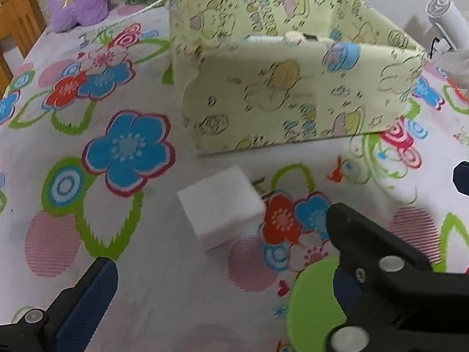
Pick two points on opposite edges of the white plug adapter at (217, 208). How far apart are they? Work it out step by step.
Actual size: about 4.6 cm
Edge pixels: (190, 222), (256, 190)
Apparent size = sqrt((256 - 190)^2 + (222 - 190)^2) = 73 px
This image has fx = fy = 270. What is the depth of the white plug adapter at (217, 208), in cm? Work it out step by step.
Distance = focal length * actual size / apparent size = 270 * 4.6 / 73 = 17.0 cm
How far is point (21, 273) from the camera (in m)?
0.16
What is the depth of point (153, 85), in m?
0.27
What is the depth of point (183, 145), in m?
0.22
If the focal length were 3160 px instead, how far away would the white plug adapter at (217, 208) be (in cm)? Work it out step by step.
Distance = focal length * actual size / apparent size = 3160 * 4.6 / 73 = 199.1 cm
